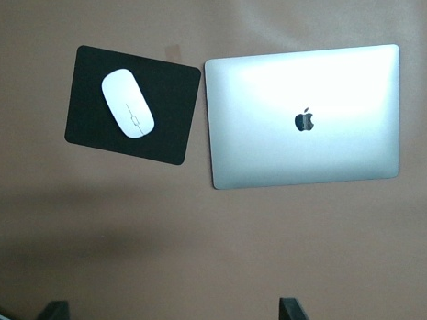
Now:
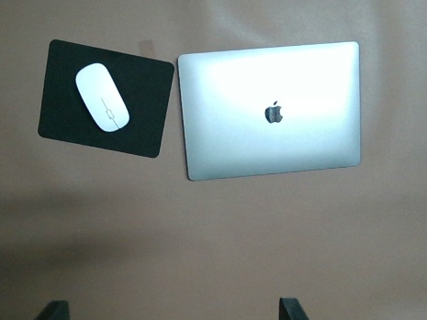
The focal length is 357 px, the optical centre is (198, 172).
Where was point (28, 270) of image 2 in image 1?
[54, 273]
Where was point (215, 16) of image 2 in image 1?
[244, 20]
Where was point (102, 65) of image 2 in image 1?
[128, 71]
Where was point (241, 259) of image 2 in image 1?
[267, 272]
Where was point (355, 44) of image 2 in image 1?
[395, 47]
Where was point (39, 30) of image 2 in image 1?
[67, 36]
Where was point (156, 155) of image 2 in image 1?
[181, 162]
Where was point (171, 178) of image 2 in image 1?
[196, 186]
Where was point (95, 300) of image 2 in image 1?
[118, 306]
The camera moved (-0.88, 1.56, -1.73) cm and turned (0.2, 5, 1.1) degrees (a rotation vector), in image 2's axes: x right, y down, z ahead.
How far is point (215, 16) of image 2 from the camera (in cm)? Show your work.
Match in image 1: (244, 20)
Lens distortion: small
With the camera's turn undone = (244, 20) rotated by (-0.2, -5, -1.1) degrees = (210, 22)
Parallax in y = 22 - 16 = 6 px, too small to triangulate
Estimated depth ≈ 57.9 cm
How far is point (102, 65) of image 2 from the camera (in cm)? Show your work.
Match in image 1: (128, 71)
Lens distortion: small
With the camera's turn undone = (128, 71) rotated by (-0.2, -5, -1.1) degrees = (93, 72)
Parallax in x = 93 - 102 = -9 px, too small to triangulate
Estimated depth ≈ 57.4 cm
